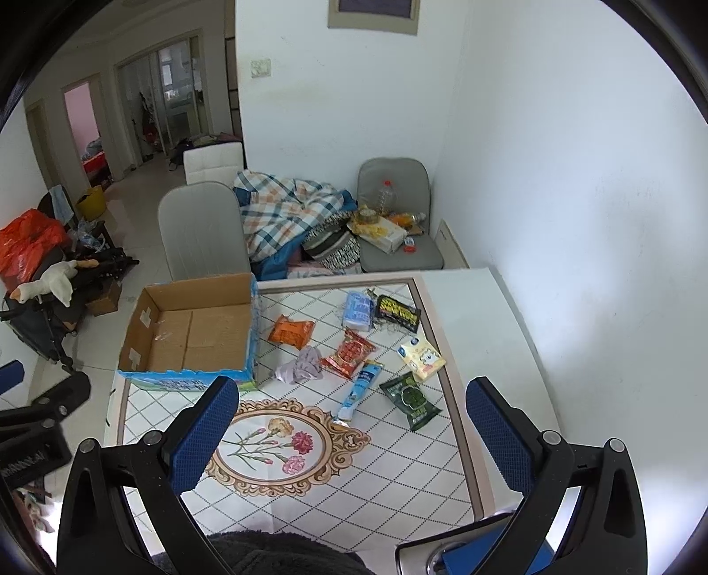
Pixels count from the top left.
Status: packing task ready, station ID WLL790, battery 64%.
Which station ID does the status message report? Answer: Station ID WLL790
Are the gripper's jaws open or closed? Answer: The gripper's jaws are open.
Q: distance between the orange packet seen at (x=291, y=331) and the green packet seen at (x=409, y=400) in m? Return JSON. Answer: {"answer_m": 0.298}
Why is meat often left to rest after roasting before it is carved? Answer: Resting helps the meat hold on to its juices when it is cut.
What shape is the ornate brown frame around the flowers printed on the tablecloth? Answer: Oval
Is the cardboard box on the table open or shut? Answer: Open
